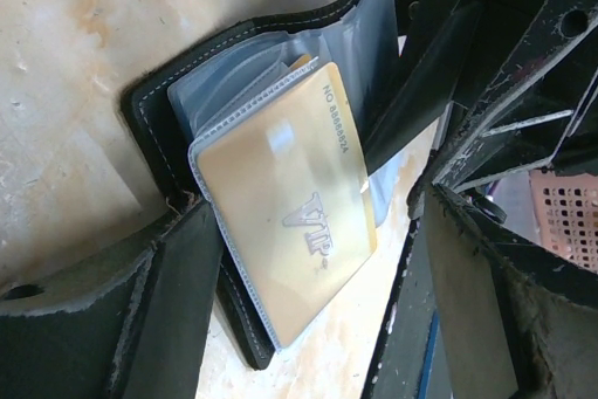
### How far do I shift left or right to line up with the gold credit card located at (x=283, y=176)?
left: 0.4 in

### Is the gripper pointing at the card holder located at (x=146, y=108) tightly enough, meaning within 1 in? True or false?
false

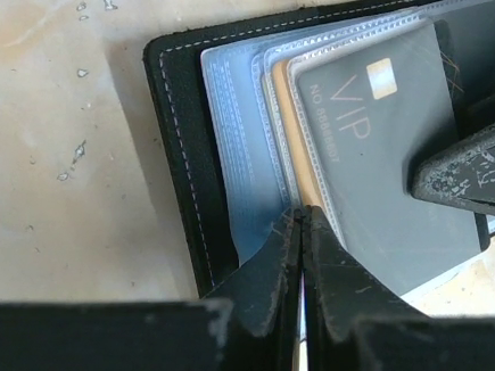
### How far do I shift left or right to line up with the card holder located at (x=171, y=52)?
left: 1.3 in

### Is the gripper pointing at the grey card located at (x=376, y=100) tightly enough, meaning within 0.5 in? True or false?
false

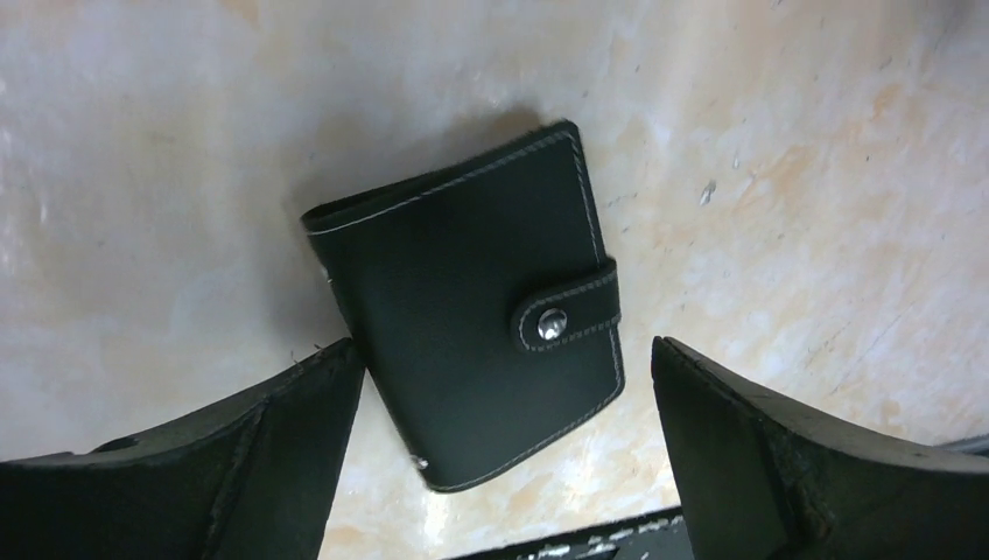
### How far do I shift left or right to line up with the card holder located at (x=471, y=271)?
left: 0.3 in

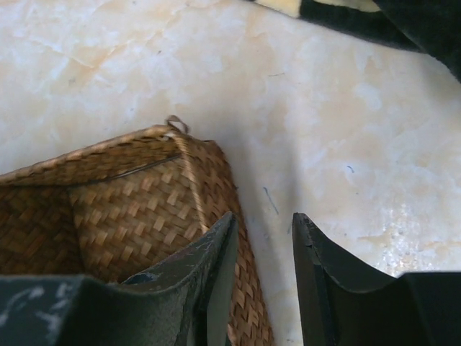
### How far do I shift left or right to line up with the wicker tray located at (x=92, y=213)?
left: 6.1 in

